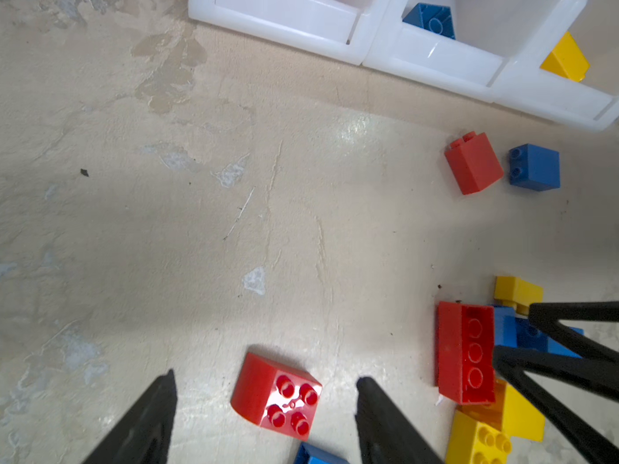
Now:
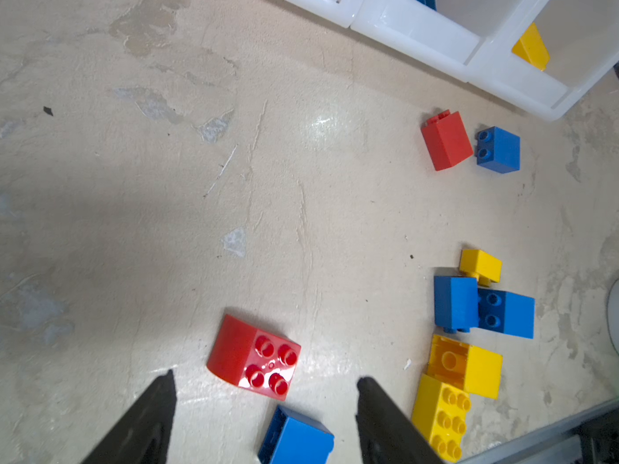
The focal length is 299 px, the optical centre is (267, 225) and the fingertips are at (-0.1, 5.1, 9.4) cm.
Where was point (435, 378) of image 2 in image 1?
[470, 416]
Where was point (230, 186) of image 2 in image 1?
[248, 227]
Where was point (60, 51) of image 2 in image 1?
[93, 118]
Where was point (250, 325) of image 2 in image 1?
[271, 363]
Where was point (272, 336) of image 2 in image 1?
[291, 374]
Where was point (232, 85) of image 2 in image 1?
[248, 130]
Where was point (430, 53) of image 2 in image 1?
[448, 80]
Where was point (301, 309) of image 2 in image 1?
[323, 345]
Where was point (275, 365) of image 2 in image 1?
[296, 403]
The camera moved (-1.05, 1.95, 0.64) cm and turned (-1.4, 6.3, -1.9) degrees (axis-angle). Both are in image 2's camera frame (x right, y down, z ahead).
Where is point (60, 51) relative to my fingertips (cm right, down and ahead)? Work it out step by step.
In image 1: (93, 118)
Lens distortion: small, but non-square pixels can throw off triangulation
Estimated depth ≈ 16.6 cm
Right of the camera ≈ -11.5 cm
Down from the camera ≈ -9.1 cm
Offset = (right, down, depth) - fingertips = (-11.5, -9.1, 16.6) - (-0.1, 5.1, 9.4) = (-11.4, -14.2, 7.2) cm
Would the fingertips close on that exact spot? no
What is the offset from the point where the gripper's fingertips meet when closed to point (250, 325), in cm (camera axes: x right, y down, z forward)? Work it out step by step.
In image 1: (271, 363)
Lens distortion: small, but non-square pixels can throw off triangulation
Estimated depth ≈ 17.7 cm
Right of the camera ≈ -1.0 cm
Down from the camera ≈ 5.6 cm
Offset = (right, down, depth) - fingertips = (-1.0, 5.6, 17.7) - (-0.1, 5.1, 9.4) = (-0.9, 0.5, 8.3) cm
Would the fingertips close on that exact spot? no
